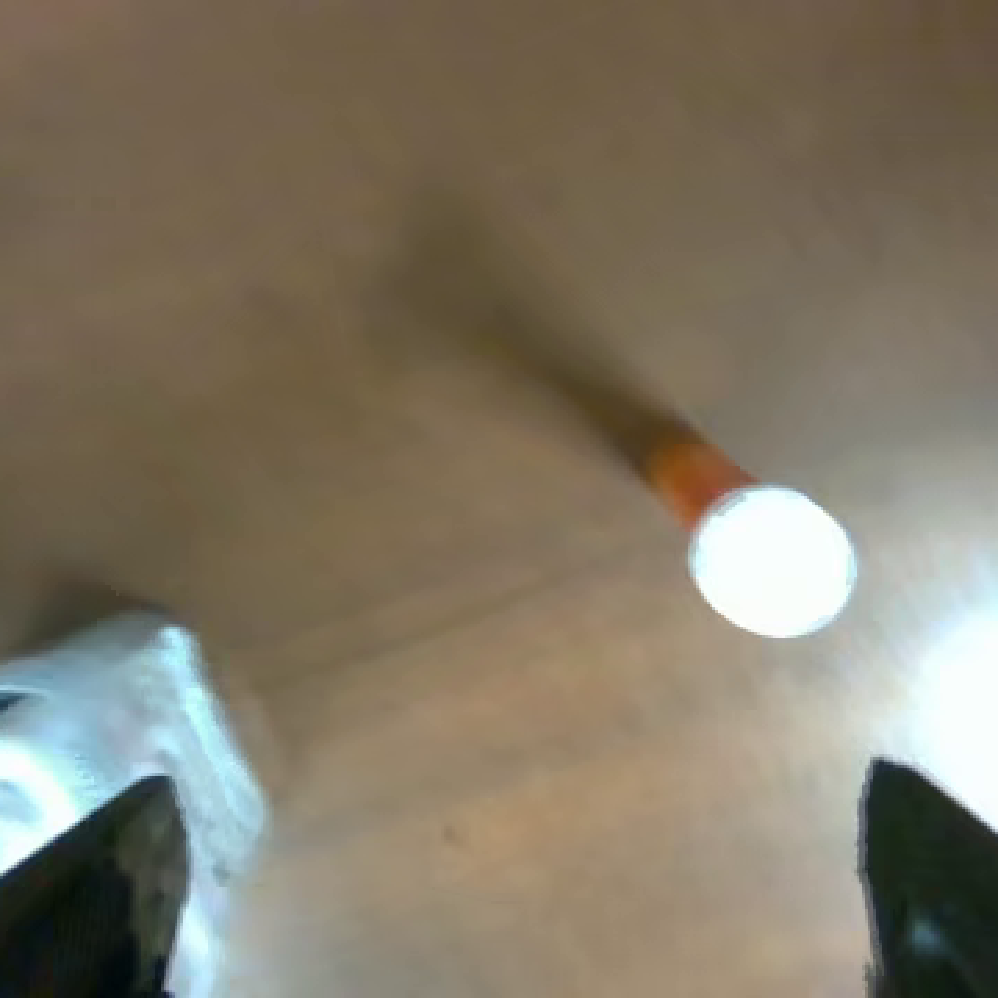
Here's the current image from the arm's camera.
Query: Report the distance the white cap at (x=769, y=553) lies ahead of the fingertips along the gripper's heading. (Unit: millimetres)
Result: Estimated 119 mm.
Query: Sideways adjustment for the white cap at (x=769, y=553)? (Unit: millimetres)
Result: About 67 mm to the right.
